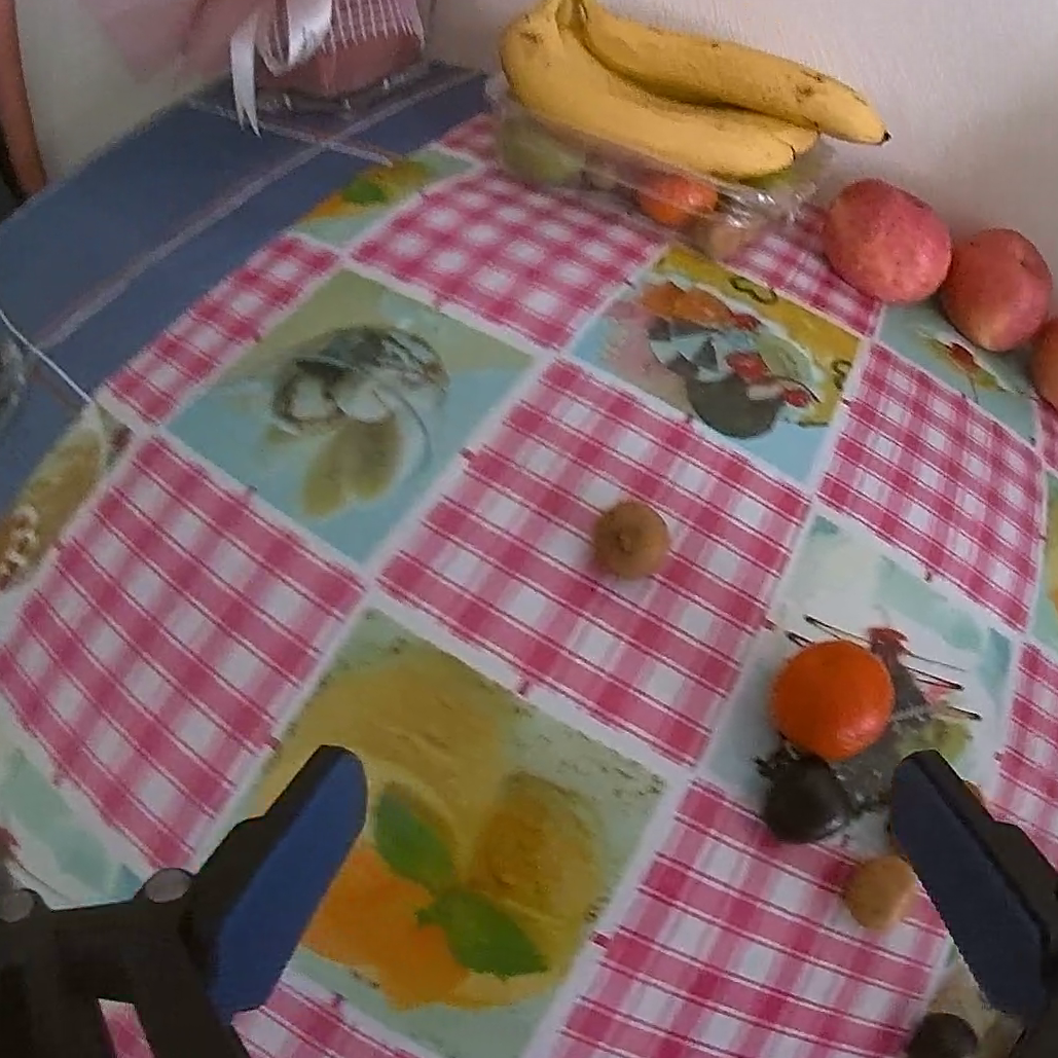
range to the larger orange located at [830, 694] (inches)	7
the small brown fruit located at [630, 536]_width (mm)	24
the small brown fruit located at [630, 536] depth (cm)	20
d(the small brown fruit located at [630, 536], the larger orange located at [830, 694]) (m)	0.08
